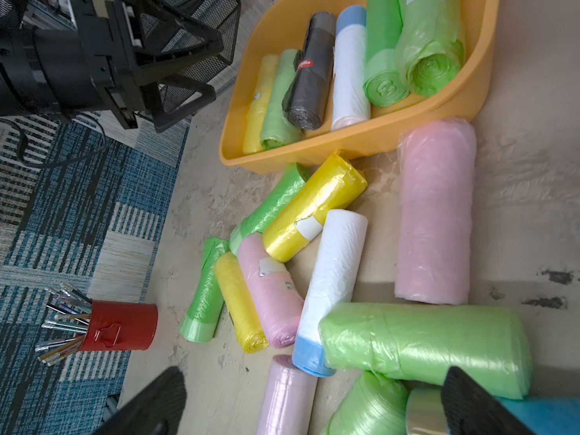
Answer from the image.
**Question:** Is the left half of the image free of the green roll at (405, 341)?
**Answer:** yes

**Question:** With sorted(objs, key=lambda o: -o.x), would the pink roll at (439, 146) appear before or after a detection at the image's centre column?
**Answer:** before

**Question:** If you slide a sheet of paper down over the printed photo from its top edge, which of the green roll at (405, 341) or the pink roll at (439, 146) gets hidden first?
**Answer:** the pink roll

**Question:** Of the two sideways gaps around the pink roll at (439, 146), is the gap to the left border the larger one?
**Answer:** yes

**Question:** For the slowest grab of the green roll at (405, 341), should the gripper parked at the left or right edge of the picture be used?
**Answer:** left

